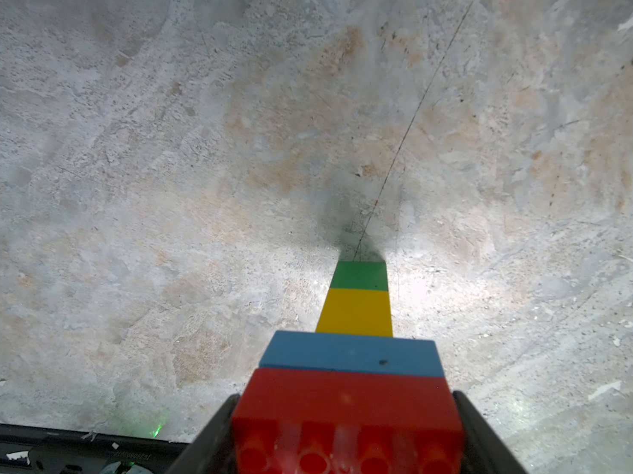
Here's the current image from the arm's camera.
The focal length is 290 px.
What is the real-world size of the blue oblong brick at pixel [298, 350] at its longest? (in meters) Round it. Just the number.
0.06
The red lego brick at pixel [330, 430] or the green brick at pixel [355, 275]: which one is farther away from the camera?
green brick
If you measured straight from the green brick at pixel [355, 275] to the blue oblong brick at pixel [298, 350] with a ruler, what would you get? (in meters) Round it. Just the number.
0.07
